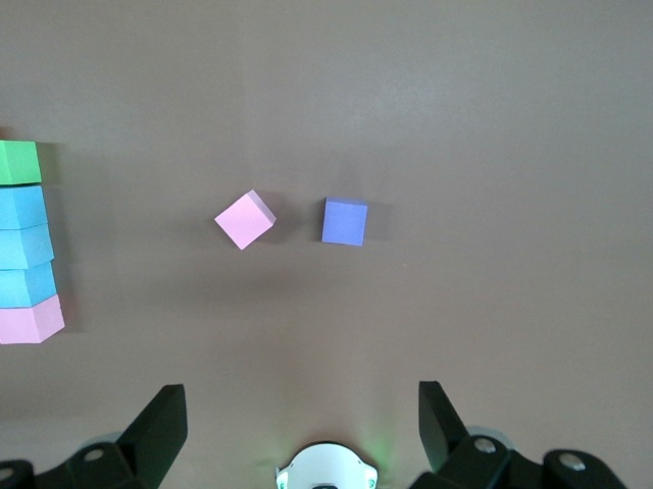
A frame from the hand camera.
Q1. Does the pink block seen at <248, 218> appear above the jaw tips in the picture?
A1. Yes.

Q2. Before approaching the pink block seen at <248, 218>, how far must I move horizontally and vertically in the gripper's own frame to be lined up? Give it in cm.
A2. 10.0 cm left; 5.2 cm up.

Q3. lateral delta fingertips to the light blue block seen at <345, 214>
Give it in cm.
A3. 3.8 cm right.

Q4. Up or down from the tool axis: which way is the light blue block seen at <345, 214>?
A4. Up.

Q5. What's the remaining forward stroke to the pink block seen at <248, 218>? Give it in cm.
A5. About 41.0 cm.

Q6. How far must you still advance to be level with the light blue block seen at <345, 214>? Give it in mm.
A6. About 413 mm.

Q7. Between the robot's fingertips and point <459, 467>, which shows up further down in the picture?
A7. Point <459, 467>.

